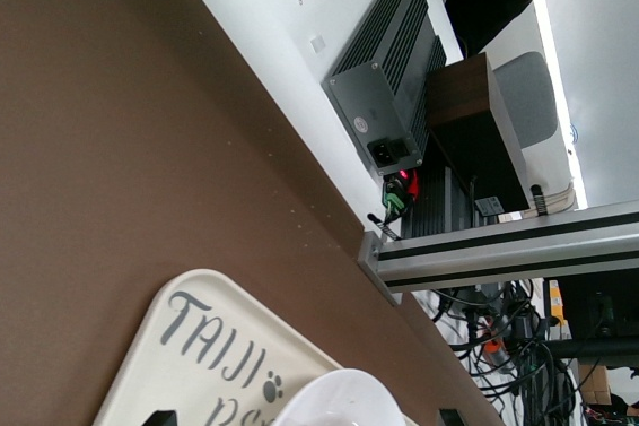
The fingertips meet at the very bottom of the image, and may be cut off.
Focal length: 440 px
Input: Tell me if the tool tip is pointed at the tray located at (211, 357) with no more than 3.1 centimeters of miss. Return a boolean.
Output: false
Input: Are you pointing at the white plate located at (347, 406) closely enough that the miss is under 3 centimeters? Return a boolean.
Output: false
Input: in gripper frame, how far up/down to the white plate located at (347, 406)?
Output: In the gripper's frame, the vertical correction needed to align with the white plate located at (347, 406) is 6.2 centimeters down.
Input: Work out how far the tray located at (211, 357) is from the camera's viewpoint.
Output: The camera is 24.6 centimeters from the tray located at (211, 357).
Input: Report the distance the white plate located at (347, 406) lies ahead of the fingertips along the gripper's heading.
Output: About 14.7 centimeters, forward only.
